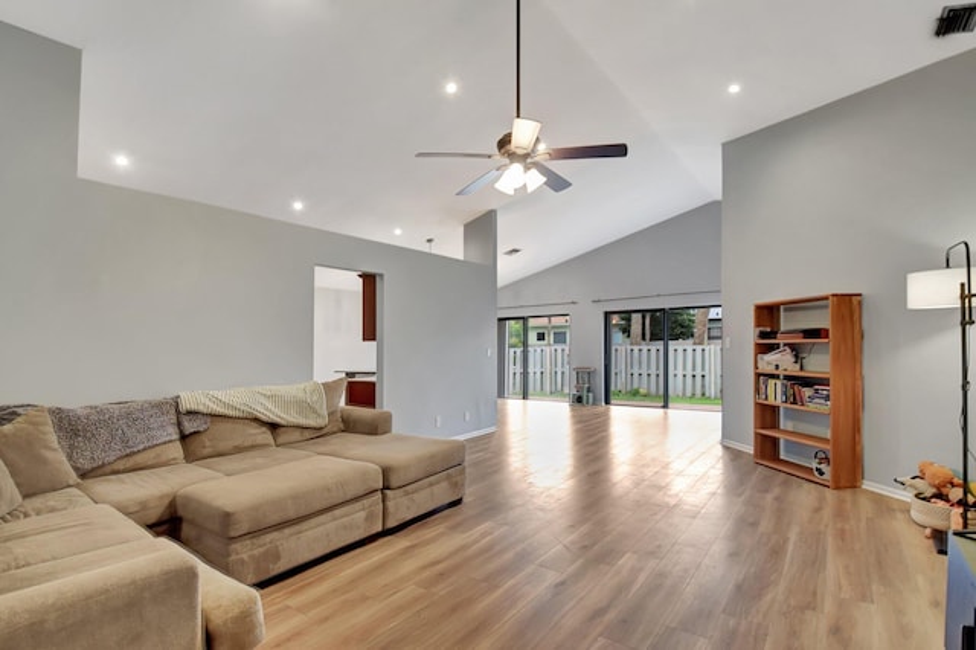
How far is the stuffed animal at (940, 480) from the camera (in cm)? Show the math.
Endpoints: (920, 462), (962, 495)
Actual size ≈ 35.6 cm
Size in pixels = √((962 - 920)² + (495 - 462)²) = 53 px
Focal length ≈ 470 px
Depth = focal length · actual size / size in pixels = 470 · 35.6 / 53 = 315.7 cm
